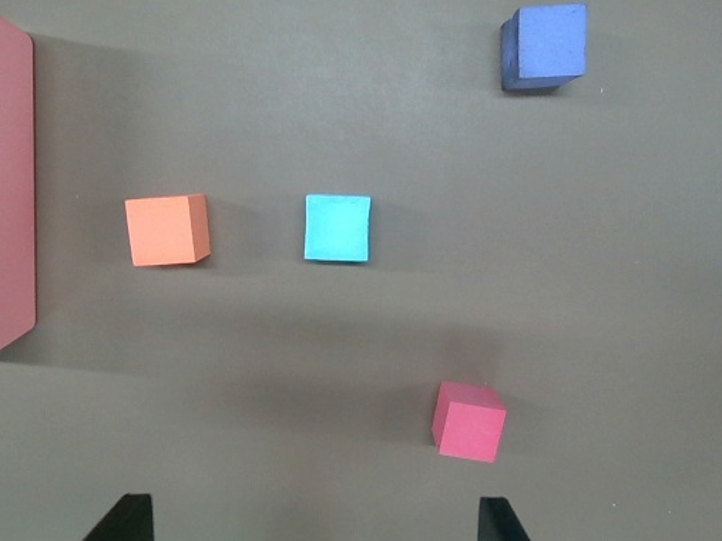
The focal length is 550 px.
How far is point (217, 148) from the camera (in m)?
0.56
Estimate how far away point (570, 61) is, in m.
0.48
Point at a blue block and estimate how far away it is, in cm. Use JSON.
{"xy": [543, 39], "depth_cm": 48.0}
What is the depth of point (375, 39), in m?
0.54
